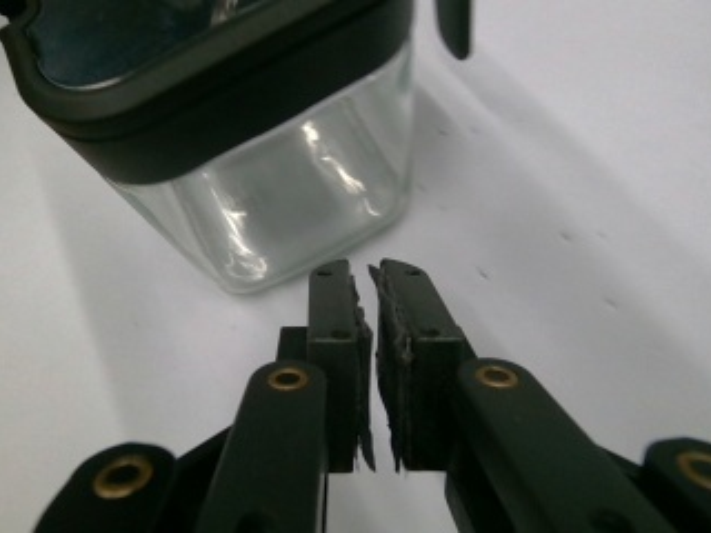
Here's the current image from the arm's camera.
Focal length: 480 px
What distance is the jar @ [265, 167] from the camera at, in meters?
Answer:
0.163 meters
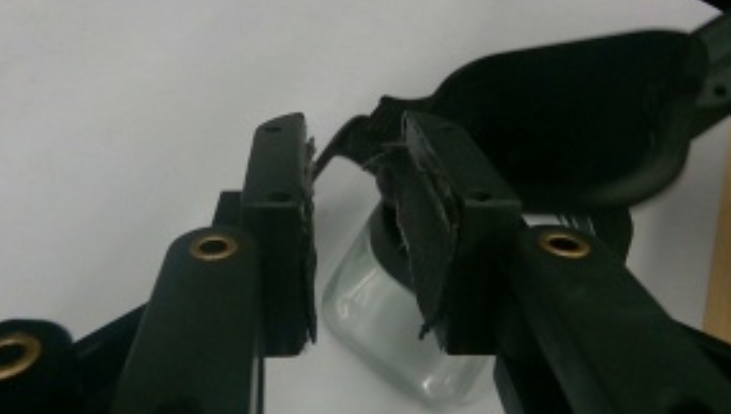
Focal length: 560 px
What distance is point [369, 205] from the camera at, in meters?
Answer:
0.267 meters
